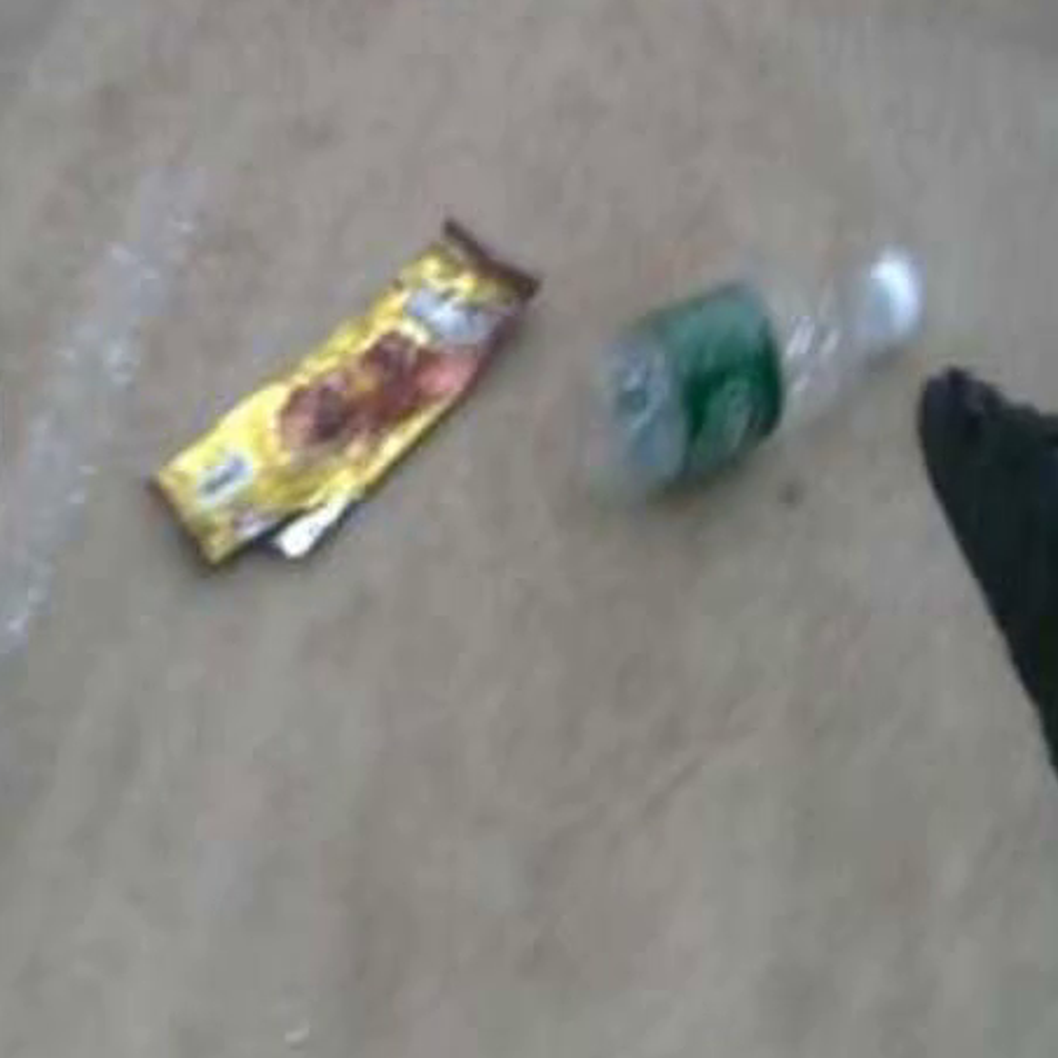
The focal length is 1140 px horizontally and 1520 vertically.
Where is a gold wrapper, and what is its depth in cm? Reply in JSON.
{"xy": [314, 436], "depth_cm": 57.5}
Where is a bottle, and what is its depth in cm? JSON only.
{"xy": [705, 378], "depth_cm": 49.7}
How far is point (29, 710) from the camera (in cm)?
52.1
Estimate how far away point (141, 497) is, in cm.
58.3
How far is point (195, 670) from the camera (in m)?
0.522
